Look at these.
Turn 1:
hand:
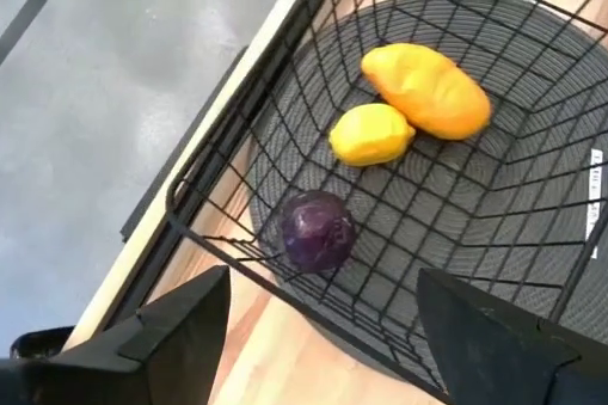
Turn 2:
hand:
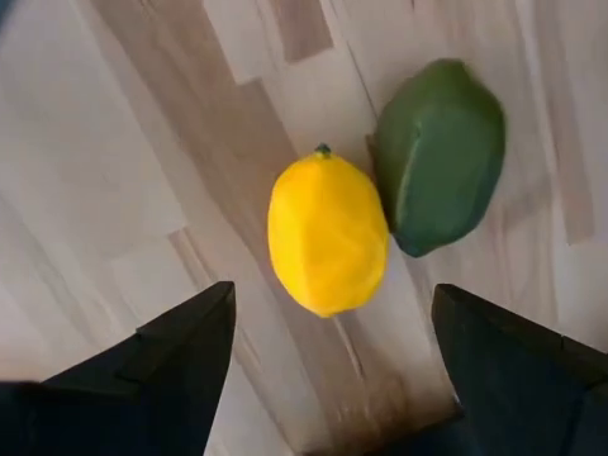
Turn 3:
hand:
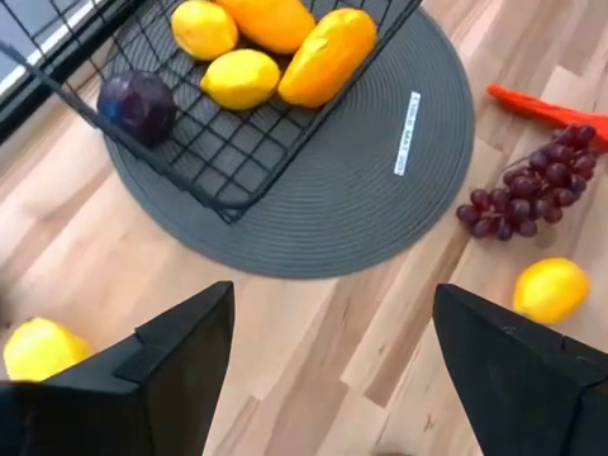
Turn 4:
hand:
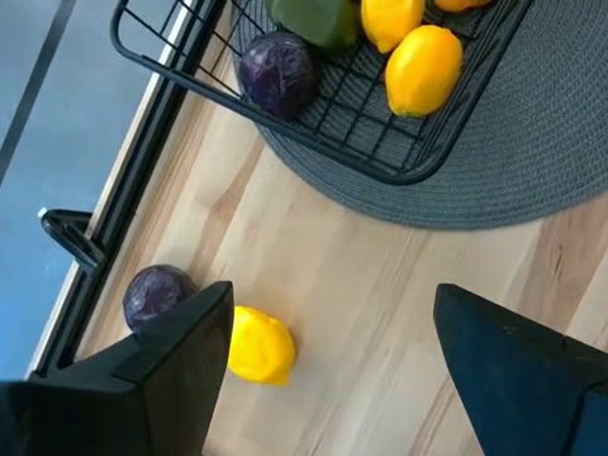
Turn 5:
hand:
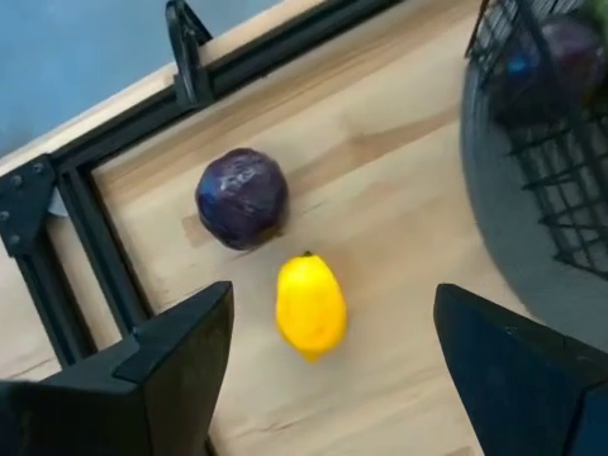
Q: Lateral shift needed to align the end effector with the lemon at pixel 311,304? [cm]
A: Left by 0.7 centimetres
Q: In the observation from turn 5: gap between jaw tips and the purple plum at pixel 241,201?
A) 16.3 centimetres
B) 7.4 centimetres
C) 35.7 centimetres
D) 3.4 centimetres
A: A
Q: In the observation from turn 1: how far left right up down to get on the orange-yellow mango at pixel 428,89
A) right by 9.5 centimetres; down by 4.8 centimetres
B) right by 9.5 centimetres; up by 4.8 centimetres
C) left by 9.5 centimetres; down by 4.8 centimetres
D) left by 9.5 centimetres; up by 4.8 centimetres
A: B
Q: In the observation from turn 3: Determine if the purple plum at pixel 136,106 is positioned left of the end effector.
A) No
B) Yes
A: B
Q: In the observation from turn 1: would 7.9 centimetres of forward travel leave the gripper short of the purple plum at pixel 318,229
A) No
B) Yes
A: B
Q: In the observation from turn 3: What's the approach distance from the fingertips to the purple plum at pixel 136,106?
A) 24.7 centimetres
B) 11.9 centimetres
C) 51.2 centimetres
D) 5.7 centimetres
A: A
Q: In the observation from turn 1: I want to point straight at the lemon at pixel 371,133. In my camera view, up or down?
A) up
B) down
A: A
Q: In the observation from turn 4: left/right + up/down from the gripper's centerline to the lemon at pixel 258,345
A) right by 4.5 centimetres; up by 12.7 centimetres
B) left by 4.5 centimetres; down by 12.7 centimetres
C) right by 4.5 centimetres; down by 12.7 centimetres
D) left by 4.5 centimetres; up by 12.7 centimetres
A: B
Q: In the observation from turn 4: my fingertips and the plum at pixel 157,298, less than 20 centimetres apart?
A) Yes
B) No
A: B
